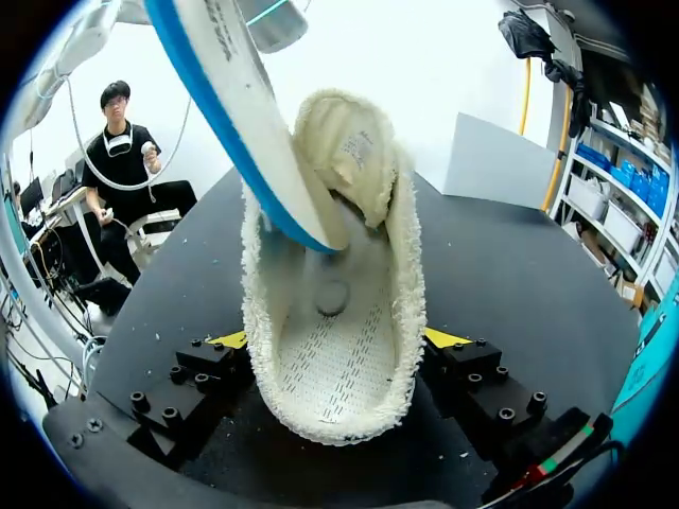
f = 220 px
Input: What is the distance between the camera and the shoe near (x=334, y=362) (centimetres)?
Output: The shoe near (x=334, y=362) sits about 10 cm away.
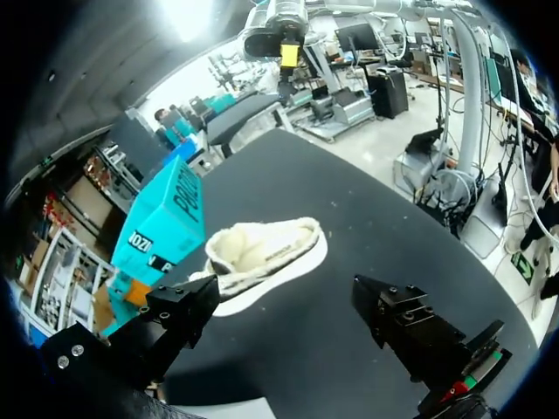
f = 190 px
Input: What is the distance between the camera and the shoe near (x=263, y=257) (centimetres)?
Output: The shoe near (x=263, y=257) sits about 31 cm away.
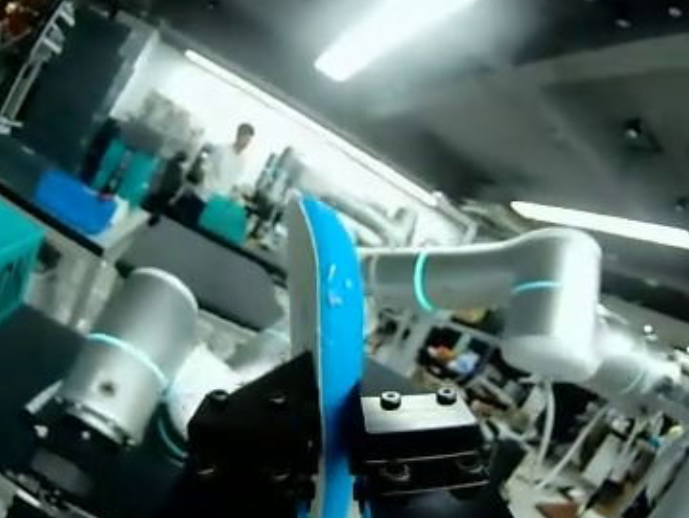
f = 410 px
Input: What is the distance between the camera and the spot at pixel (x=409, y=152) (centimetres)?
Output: The spot at pixel (x=409, y=152) sits about 427 cm away.
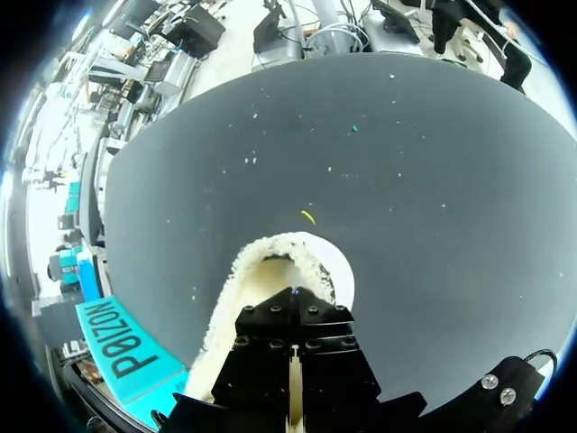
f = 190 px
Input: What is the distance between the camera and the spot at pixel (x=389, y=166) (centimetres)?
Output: The spot at pixel (x=389, y=166) sits about 12 cm away.
